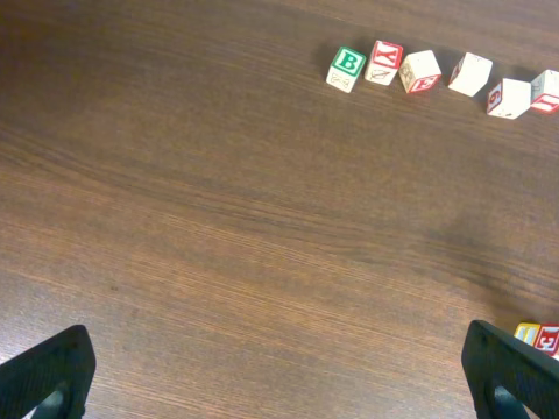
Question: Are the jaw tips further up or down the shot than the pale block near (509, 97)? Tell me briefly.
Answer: In the shot, the jaw tips appear further down.

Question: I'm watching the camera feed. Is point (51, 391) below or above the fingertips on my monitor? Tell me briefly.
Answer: Point (51, 391) appears below the fingertips in the image.

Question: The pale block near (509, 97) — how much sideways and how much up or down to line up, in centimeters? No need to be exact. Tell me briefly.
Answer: Just 24 centimetres to the right and 1 centimetre up.

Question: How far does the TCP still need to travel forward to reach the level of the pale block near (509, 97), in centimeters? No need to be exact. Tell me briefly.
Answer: Around 34 centimetres to go.

